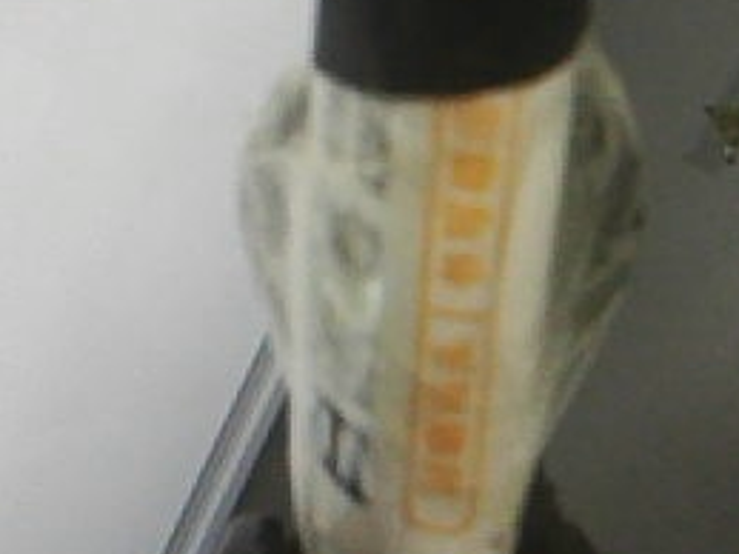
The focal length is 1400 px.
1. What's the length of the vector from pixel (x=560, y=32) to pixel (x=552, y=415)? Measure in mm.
30
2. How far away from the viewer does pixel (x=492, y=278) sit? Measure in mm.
83
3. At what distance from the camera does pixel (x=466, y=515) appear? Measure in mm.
93
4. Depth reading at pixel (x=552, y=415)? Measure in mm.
96
